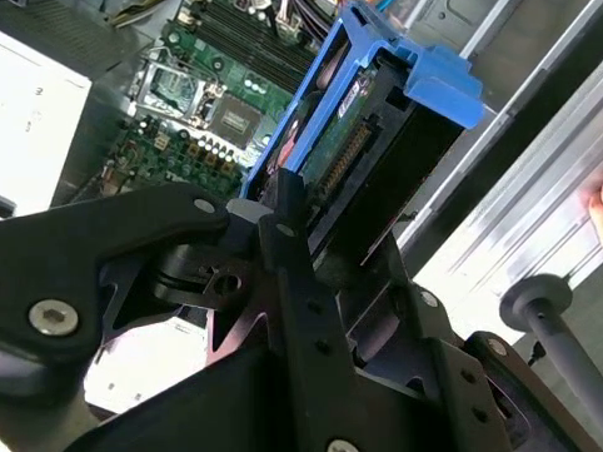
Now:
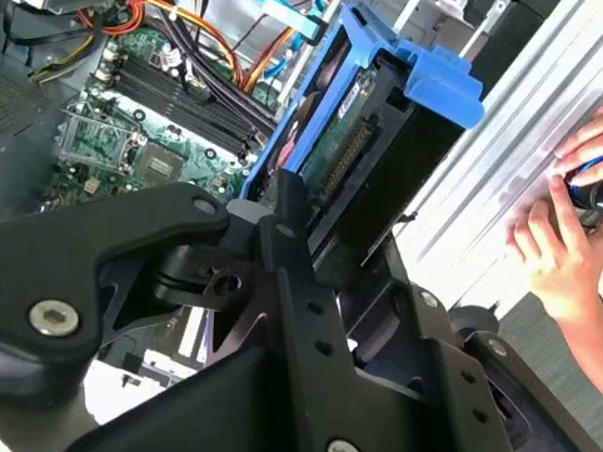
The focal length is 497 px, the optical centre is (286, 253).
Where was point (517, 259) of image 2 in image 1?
[602, 222]
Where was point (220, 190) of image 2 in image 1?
hidden
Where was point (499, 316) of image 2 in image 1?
[573, 285]
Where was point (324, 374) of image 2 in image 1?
on the gripper
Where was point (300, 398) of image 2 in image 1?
on the gripper
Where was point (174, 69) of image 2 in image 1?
[261, 12]
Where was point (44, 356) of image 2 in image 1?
on the gripper
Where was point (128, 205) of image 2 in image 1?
on the gripper
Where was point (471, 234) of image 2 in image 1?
[551, 197]
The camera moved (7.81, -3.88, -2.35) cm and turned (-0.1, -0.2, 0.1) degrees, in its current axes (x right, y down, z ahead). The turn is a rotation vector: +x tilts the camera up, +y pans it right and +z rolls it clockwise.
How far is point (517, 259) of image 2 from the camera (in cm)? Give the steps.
In image 1: (602, 222)
Lens distortion: small
With the camera's turn undone = (602, 222) rotated by (0.1, 0.2, -0.1) degrees = (604, 221)
Shift in x = 604 - 517 = 87 px
Pixels from centre = 604 - 286 = 318 px
Depth = (focal length · move right - pixels from centre · move ahead) / shift = (497 · 7.81 - 318 · (-2.35)) / 87 = (3881.57 - (-747.3)) / 87 = 4628.87 / 87 = 53.2 cm
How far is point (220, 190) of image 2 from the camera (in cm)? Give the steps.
In image 1: hidden, so can't triangulate
Depth by eye ≈ 49.1 cm
